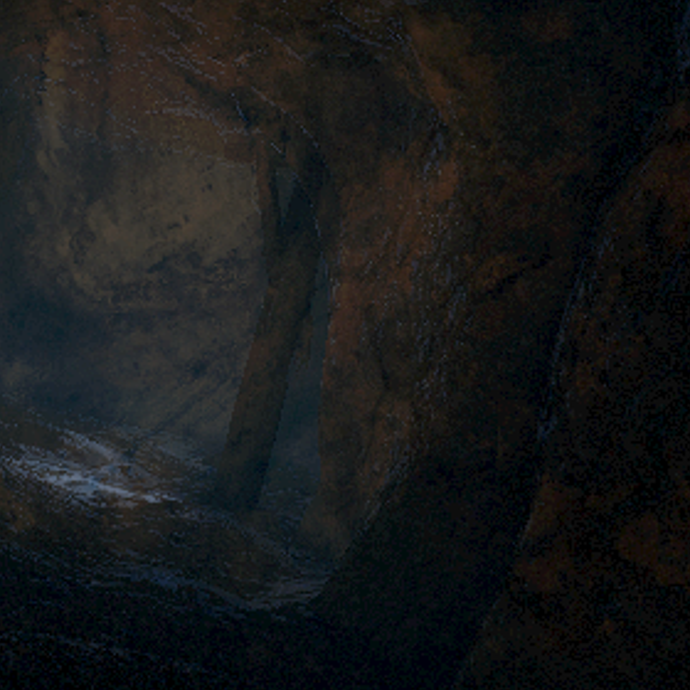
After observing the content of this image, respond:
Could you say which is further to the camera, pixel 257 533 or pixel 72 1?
pixel 257 533

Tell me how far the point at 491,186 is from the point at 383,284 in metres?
1.77

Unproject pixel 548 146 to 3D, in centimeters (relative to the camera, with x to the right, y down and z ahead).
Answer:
(129, -130, 534)

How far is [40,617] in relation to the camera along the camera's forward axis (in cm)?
430

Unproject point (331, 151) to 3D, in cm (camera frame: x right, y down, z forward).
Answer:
(-14, -196, 792)

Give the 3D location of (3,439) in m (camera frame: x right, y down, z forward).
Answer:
(-3.96, 1.12, 8.81)

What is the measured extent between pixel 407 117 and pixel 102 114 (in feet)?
18.0

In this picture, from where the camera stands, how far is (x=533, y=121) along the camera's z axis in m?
5.48

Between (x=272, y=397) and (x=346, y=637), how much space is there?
405 cm

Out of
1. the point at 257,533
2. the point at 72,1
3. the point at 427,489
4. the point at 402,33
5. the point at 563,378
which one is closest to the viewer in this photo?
the point at 563,378

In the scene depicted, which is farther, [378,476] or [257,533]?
[257,533]

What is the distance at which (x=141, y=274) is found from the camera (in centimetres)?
1329

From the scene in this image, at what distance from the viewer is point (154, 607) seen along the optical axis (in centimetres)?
482

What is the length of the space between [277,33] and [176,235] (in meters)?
6.97

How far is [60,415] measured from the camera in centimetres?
1117

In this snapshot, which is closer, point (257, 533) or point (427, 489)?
point (427, 489)

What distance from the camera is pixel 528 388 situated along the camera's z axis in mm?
4943

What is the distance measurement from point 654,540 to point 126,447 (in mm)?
7807

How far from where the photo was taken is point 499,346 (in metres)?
5.14

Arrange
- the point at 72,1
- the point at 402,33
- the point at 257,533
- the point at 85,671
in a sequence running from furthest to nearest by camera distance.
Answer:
the point at 257,533
the point at 72,1
the point at 402,33
the point at 85,671

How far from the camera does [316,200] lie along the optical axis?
28.8 feet

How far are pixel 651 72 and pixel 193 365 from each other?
10.3 meters

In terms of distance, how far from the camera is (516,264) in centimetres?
521
